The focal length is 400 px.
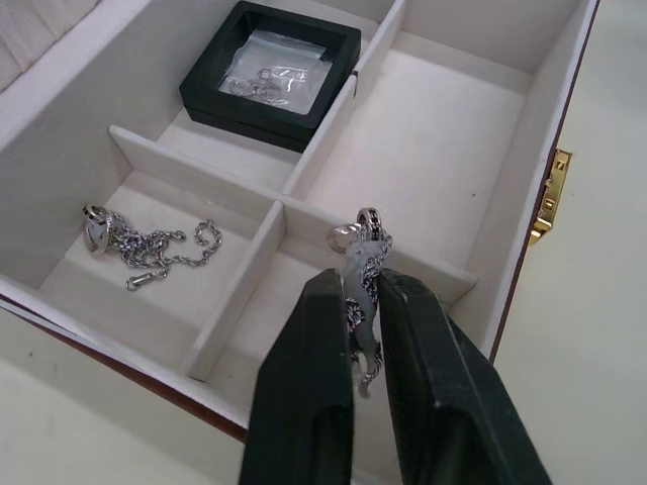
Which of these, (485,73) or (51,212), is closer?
(51,212)

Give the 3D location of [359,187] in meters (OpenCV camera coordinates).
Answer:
(0.016, -0.024, 0.179)

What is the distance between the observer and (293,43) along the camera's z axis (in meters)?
0.203

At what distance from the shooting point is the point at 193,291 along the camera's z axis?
0.157 meters

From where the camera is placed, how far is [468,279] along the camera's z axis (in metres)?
0.136

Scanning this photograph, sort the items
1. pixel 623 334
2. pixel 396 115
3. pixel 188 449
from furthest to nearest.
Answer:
pixel 396 115, pixel 623 334, pixel 188 449

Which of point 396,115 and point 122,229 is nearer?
point 122,229

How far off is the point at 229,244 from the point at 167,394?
0.076 meters

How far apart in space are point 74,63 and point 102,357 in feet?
0.352

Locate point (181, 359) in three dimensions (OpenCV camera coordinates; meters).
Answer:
(-0.052, 0.043, 0.145)

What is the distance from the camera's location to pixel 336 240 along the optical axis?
0.121m

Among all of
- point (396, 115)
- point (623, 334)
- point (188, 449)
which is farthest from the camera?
point (396, 115)

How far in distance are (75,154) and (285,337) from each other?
0.406 ft

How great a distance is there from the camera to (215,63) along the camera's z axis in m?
0.190

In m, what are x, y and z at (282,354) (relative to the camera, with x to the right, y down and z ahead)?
(-0.007, 0.019, 0.068)

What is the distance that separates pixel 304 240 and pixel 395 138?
2.80 inches

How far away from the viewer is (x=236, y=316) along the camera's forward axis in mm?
144

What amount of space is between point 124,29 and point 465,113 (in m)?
0.157

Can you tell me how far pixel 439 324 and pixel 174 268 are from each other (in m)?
0.120

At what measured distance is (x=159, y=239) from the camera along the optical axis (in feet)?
0.539

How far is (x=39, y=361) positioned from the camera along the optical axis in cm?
15.1

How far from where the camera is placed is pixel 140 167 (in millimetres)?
171

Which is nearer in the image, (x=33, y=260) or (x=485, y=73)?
(x=33, y=260)
